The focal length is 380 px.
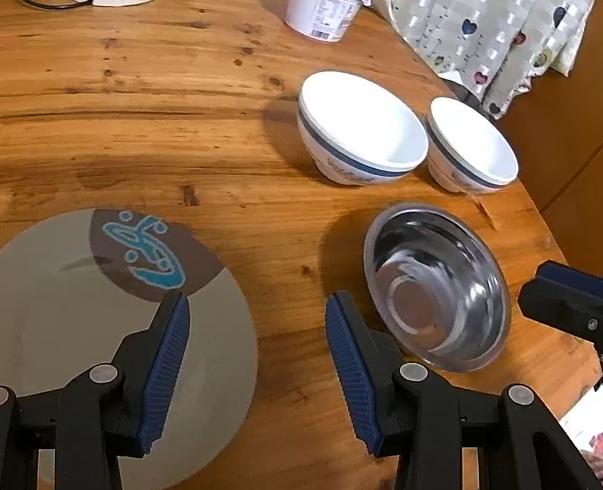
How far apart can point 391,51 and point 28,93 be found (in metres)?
0.531

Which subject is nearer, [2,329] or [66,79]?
[2,329]

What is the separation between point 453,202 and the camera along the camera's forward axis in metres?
0.362

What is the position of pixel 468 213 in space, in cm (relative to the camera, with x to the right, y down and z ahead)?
(17.3, -2.9, 36.2)

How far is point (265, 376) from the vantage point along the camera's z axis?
0.682ft

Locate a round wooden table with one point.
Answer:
(73,113)

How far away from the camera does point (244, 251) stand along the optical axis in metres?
0.248

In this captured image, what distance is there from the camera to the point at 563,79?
815 mm

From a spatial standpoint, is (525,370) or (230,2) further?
(230,2)

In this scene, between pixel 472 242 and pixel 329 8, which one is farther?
pixel 329 8

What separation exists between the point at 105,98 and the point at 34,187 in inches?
4.43

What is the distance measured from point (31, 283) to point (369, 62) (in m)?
0.491

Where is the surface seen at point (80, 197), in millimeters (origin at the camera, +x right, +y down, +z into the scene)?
(-149, -30, 222)

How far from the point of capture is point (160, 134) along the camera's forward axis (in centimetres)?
27.7

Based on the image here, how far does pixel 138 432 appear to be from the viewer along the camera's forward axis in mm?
65

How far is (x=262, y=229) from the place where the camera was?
263 mm

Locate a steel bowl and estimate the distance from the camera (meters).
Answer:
(437, 284), 0.283 meters

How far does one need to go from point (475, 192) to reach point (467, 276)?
0.098m

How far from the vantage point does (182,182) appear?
259 millimetres
